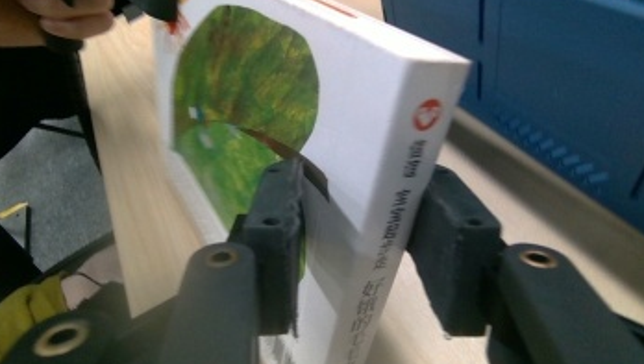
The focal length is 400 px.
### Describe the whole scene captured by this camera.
Black gripper fingers are positioned on either side of the spine of a white book with green artwork on its cover. The book is above a light wood-look tabletop, with a blue plastic container behind it. Part of a person's hand and a grey floor can be seen on the left.

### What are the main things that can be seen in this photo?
A book, black gripper fingers, a tabletop, a blue plastic container, part of a hand

### quick q: pixel (456, 217) under 10 cm from the cam? Return a boolean.
True

### whether pixel (56, 213) is farther from the viewer than the book at (298, 76)
Return a boolean.
True

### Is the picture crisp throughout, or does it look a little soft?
A little soft

### Which is closer to where the photo was taken from, pixel (36, 30) or pixel (34, 246)?
Pixel (36, 30) is closest.

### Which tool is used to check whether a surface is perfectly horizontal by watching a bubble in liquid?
A spirit level

